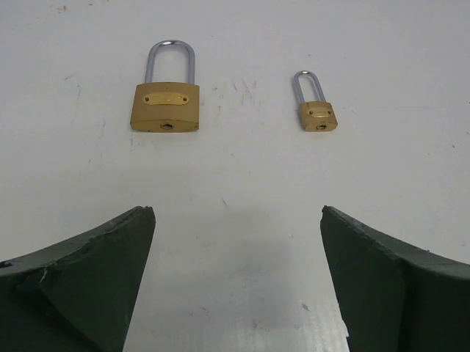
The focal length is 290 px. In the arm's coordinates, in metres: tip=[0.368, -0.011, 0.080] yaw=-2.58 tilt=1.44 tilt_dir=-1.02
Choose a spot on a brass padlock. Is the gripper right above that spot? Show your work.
Brass padlock: pixel (165, 105)
Going straight down, the gripper lands at: (229, 251)
Gap right in the picture ≈ -0.058 m
Gap up in the picture ≈ 0.117 m
Picture right, in the arm's axes = (cos(yaw), sin(yaw)) = (cos(-2.58), sin(-2.58)) = (-0.846, -0.533)
Picture up, in the arm's axes = (-sin(yaw), cos(yaw)) = (0.533, -0.846)
Move = gap right × picture right + gap up × picture up = -0.058 × (-0.846, -0.533) + 0.117 × (0.533, -0.846) = (0.111, -0.068) m
New position = tip + move = (0.368, -0.011) + (0.111, -0.068) = (0.479, -0.079) m
Length of the move = √(0.111² + (-0.068)²) = 0.130 m
Lined up (within 0.02 m)? 0.130 ≥ 0.02, so no
